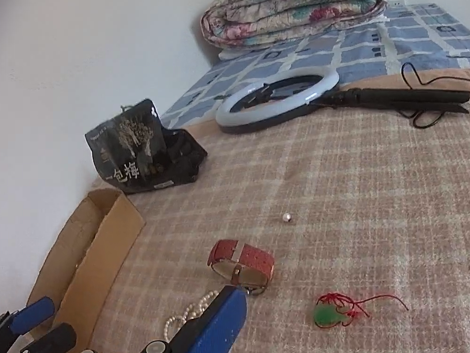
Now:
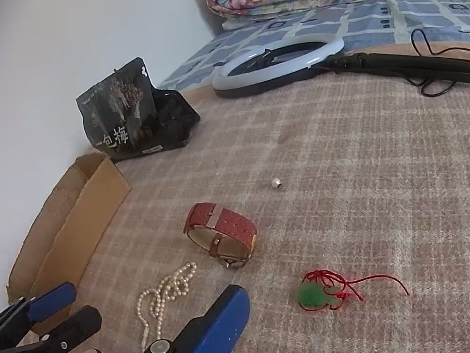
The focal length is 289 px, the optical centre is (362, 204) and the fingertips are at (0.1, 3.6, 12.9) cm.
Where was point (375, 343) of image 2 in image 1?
[381, 352]
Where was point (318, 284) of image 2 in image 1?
[330, 305]
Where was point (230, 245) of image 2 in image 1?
[250, 274]
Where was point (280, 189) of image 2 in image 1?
[291, 223]
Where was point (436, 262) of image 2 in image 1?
[430, 281]
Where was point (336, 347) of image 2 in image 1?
out of view
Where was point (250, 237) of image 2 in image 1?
[269, 268]
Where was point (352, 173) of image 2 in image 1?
[354, 207]
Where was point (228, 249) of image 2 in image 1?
[248, 278]
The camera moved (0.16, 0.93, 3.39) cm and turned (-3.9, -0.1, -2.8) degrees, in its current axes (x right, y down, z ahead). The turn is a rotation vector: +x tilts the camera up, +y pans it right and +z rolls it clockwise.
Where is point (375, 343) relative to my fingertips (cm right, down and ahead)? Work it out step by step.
Match in image 1: (381, 352)
Lens distortion: too large to triangulate
Depth ≈ 16.0 cm
Right of the camera ≈ 0.7 cm
Down from the camera ≈ 8.3 cm
Offset = (right, down, depth) - fingertips = (0.7, 8.3, 16.0) - (0.1, 3.6, 12.9) = (0.6, 4.7, 3.1) cm
Is that point where the fingertips would close? no
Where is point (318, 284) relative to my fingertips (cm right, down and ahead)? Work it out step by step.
Match in image 1: (330, 305)
Lens distortion: small
Corrected for the turn = (330, 305) rotated by (3.9, 0.1, 2.8) degrees = (327, 282)
Disparity in x = 327 - 318 = 9 px, too small to triangulate
Depth ≈ 18.7 cm
Right of the camera ≈ -3.0 cm
Down from the camera ≈ 5.3 cm
Offset = (right, down, depth) - fingertips = (-3.0, 5.3, 18.7) - (0.1, 3.6, 12.9) = (-3.1, 1.7, 5.8) cm
Is that point where the fingertips would close? no
